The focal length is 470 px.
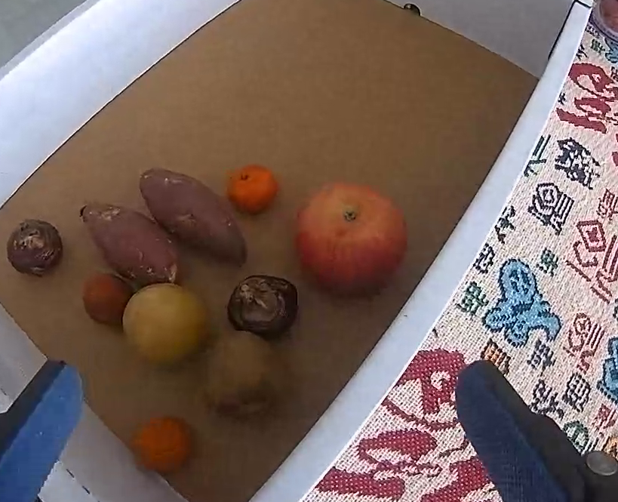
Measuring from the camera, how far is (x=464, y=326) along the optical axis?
28.9 centimetres

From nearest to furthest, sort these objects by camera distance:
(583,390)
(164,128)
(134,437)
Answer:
(134,437), (583,390), (164,128)

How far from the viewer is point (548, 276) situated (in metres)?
0.304

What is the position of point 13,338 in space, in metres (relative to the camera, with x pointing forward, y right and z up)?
(0.241, -0.181, -0.056)

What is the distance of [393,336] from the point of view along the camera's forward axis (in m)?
0.186

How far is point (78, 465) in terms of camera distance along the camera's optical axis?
0.177m

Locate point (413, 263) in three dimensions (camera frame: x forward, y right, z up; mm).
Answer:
(301, 69, -9)

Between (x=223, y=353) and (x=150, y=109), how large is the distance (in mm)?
221

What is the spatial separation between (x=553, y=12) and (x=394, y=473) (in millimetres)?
370

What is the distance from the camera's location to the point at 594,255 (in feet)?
1.022

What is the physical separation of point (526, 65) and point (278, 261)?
29.7cm

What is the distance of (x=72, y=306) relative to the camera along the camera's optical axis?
283 millimetres

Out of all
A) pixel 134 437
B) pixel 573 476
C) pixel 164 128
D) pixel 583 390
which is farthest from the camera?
pixel 164 128

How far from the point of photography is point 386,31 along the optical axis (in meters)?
0.395

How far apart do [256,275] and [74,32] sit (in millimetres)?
219

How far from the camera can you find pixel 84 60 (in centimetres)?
30.1

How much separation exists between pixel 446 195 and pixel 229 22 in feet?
0.845

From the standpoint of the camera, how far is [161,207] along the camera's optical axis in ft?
0.912

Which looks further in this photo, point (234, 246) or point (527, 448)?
point (234, 246)

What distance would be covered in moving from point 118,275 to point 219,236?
0.079 meters

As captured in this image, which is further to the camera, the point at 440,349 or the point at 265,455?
the point at 440,349

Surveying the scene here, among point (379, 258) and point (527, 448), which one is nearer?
point (527, 448)

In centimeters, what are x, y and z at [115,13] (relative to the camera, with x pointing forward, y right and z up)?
(29.7, -14.4, 18.0)
